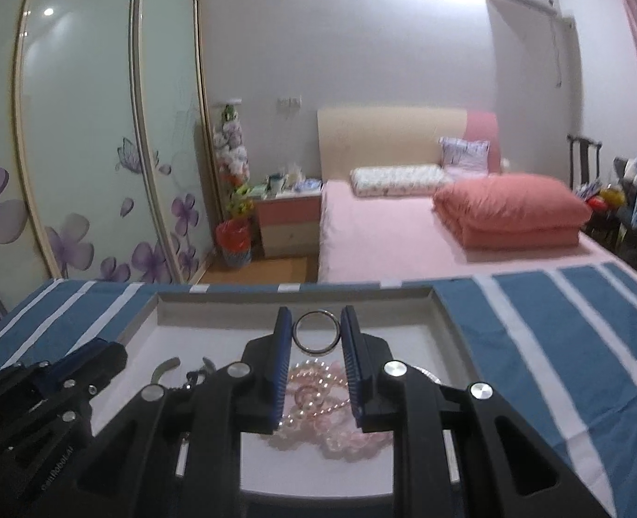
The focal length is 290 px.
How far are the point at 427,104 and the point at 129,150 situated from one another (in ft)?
6.844

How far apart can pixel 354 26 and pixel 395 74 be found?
0.515m

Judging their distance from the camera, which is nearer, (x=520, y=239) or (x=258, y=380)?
(x=258, y=380)

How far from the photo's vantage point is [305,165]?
7.087 ft

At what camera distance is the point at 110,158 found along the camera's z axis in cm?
104.1

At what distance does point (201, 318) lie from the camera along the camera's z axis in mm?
312

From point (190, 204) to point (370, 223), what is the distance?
1248 mm

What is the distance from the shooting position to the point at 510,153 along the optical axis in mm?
1984

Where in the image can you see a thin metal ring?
(317, 332)

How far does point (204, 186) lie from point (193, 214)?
30.9 cm

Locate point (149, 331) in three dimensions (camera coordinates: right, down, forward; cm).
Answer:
(-20.2, 8.9, 29.2)

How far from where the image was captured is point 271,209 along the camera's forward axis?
196.8 cm

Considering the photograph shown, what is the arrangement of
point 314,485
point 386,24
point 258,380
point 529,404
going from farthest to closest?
point 386,24 > point 529,404 > point 314,485 > point 258,380

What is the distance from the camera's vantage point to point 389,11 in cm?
155.5

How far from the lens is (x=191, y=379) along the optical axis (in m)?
0.230

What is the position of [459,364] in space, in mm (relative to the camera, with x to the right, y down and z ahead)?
(118, 89, 208)

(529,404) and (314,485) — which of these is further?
(529,404)

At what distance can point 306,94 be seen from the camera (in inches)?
75.55
